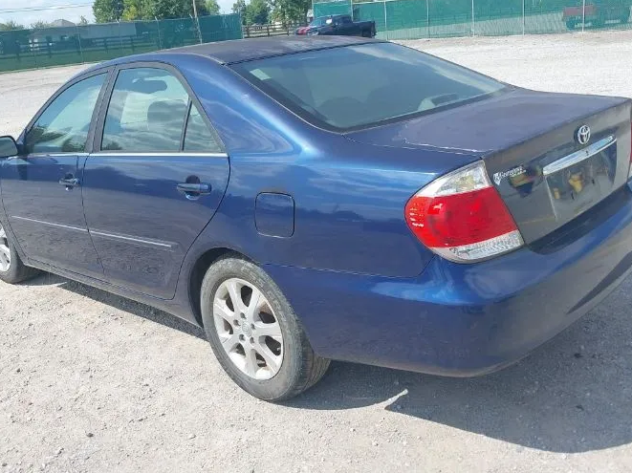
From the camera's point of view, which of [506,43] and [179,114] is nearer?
[179,114]

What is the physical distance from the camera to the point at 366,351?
2.85m

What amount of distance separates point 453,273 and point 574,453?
0.89 m

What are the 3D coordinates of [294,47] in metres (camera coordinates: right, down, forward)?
(-0.12, -1.05, 3.81)

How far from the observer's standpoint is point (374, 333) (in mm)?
2774

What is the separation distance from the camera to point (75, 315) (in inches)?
181

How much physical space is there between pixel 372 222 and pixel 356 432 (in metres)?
0.99

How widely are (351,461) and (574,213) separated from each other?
1.37 meters

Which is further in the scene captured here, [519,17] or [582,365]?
[519,17]

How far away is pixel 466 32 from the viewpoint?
35.9 metres

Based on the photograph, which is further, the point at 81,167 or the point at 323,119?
the point at 81,167

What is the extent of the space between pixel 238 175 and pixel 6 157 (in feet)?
8.10

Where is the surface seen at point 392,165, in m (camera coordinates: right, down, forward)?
(0.29, -0.27, 2.64)

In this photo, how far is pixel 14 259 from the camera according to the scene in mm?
5110

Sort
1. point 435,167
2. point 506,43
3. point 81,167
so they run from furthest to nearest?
point 506,43
point 81,167
point 435,167

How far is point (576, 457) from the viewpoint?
272cm

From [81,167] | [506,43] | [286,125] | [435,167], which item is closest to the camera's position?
[435,167]

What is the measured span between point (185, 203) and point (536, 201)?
1.60 m

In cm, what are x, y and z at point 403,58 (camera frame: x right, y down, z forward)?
(50, -103, 398)

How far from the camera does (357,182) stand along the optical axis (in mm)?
2690

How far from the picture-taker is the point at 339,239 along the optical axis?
2.73 metres

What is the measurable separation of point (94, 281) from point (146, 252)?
2.64 ft

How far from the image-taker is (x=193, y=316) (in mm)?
3585
